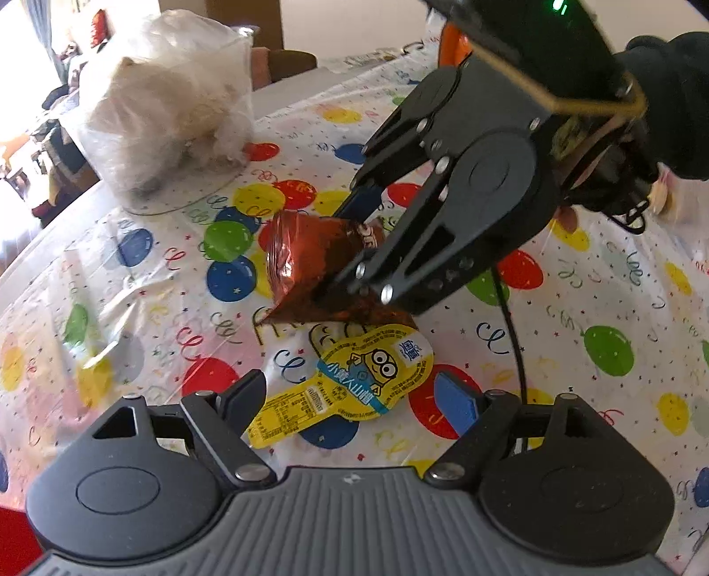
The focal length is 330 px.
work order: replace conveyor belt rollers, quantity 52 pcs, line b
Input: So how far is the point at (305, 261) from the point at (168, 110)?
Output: Best guess: 20 cm.
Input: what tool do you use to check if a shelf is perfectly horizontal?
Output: a spirit level
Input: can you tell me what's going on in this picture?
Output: a black robot gripper is at a table with a balloon-print cover, with a shiny reddish-brown item, a yellow wrapper with a cartoon face and a clear plastic bag on it.
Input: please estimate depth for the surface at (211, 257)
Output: Close to 26 cm.
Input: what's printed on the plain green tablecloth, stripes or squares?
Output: neither, it's white with colorful balloons
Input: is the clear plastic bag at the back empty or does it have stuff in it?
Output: it has stuff in it
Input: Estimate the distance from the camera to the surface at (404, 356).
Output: Roughly 20 cm from the viewpoint.
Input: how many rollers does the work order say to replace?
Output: 52 pcs
